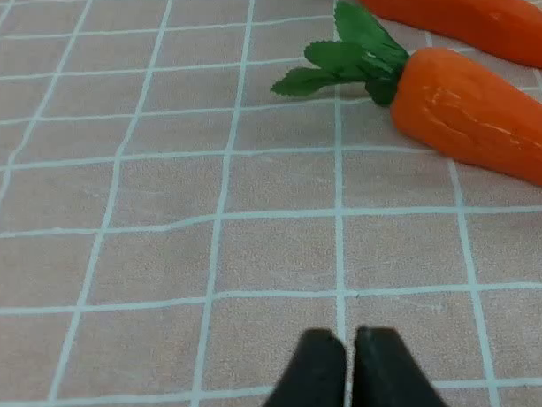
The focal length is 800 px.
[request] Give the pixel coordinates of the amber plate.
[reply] not found
[request] Can the camera see the pink tablecloth right now?
[reply] yep
